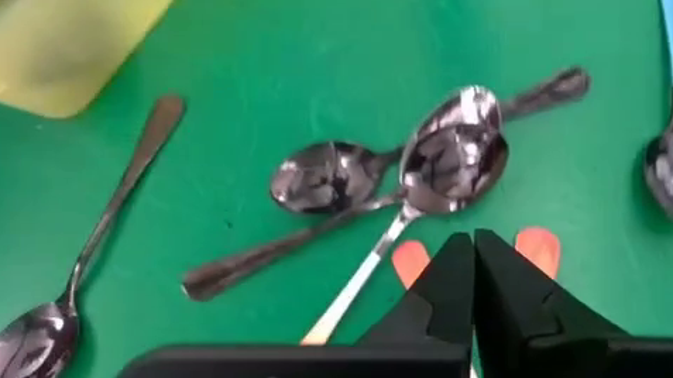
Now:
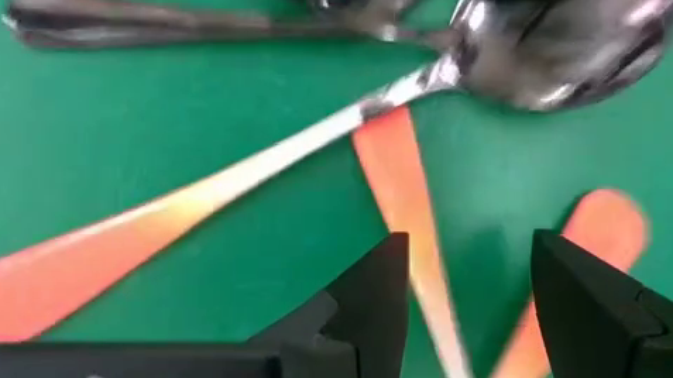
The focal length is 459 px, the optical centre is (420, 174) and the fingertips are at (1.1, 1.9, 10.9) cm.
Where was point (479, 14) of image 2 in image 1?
[408, 178]
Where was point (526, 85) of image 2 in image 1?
[444, 202]
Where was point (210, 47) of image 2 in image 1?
[285, 257]
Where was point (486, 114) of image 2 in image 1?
[441, 221]
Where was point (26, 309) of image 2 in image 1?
out of view
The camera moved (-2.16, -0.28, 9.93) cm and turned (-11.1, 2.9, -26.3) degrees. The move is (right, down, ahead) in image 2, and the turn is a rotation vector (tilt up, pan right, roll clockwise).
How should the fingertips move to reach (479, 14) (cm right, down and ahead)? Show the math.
In image 1: (408, 178)
Lens distortion: small
With the camera's turn undone = (408, 178) rotated by (11.1, -2.9, 26.3) degrees = (405, 80)
Parallax in x = 405 - 479 = -74 px
Pixels from centre = 405 - 420 = -15 px
Depth = (focal length * move right - pixels from centre * move ahead) / parallax = (459 * (-2.16) - (-15) * 9.93) / (-74) = (-991.44 - (-148.95)) / (-74) = -842.49 / (-74) = 11.4 cm
Right of the camera = (x - centre x) * depth / focal length = (479 - 420) * 11.4 / 459 = 1.5 cm
Down from the camera = (y - centre y) * depth / focal length = (14 - 174) * 11.4 / 459 = -4.0 cm
From the fingertips = (right, down, depth) - fingertips = (1.5, -4.0, 11.4) - (1.1, 1.9, 10.9) = (0.4, -5.9, 0.5) cm
Is that point where the fingertips would close? no
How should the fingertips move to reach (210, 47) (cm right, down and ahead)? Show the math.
In image 1: (285, 257)
Lens distortion: small
With the camera's turn undone = (285, 257) rotated by (11.1, -2.9, 26.3) degrees = (257, 96)
Parallax in y = 96 - 47 = 49 px
Pixels from centre = 96 - 174 = -78 px
Depth = (focal length * move down - pixels from centre * move ahead) / parallax = (459 * (-0.28) - (-78) * 9.93) / 49 = (-128.52 - (-774.54)) / 49 = 646.02 / 49 = 13.2 cm
Right of the camera = (x - centre x) * depth / focal length = (210 - 420) * 13.2 / 459 = -6.0 cm
Down from the camera = (y - centre y) * depth / focal length = (47 - 174) * 13.2 / 459 = -3.7 cm
From the fingertips = (right, down, depth) - fingertips = (-6.0, -3.7, 13.2) - (1.1, 1.9, 10.9) = (-7.1, -5.6, 2.3) cm
Is that point where the fingertips would close? no
